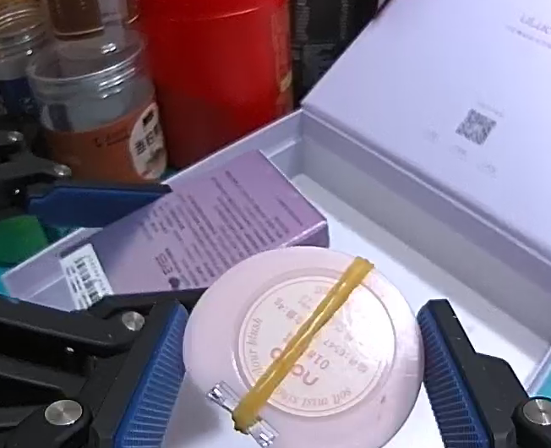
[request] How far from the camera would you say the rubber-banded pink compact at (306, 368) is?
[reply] 0.112 m.
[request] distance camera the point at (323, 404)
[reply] 0.108 m.
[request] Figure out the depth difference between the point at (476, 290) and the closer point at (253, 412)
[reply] 0.192 m.
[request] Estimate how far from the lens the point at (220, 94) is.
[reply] 0.328 m.
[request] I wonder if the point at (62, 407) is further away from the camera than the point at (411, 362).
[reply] No.
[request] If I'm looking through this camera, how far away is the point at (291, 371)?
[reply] 0.112 m.
